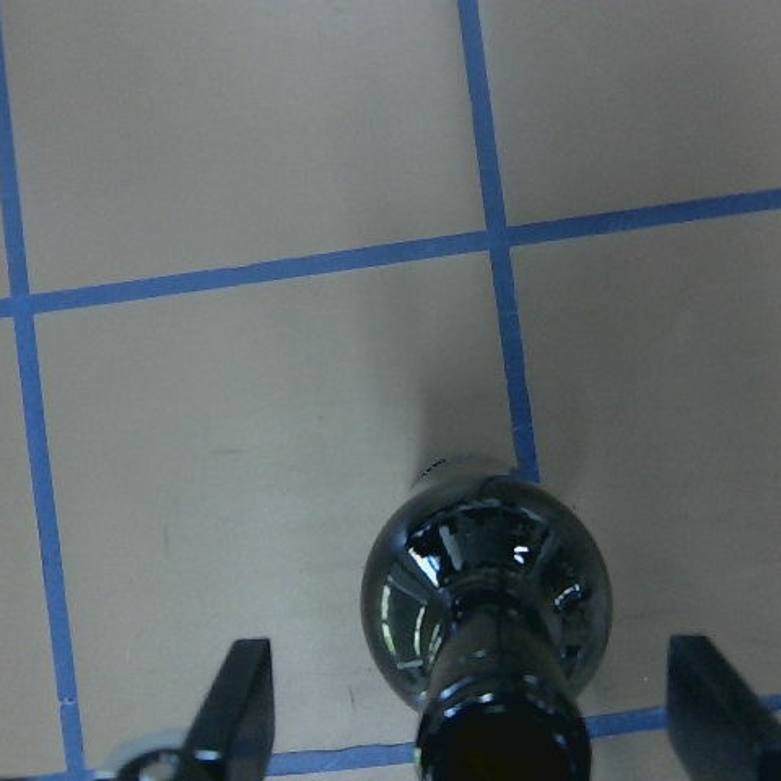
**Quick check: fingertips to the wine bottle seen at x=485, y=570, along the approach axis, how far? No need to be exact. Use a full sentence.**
Along the tool axis, the wine bottle seen at x=485, y=570 sits beyond the tool tip by 0.03m.

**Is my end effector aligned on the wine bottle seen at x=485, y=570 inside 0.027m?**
Yes.

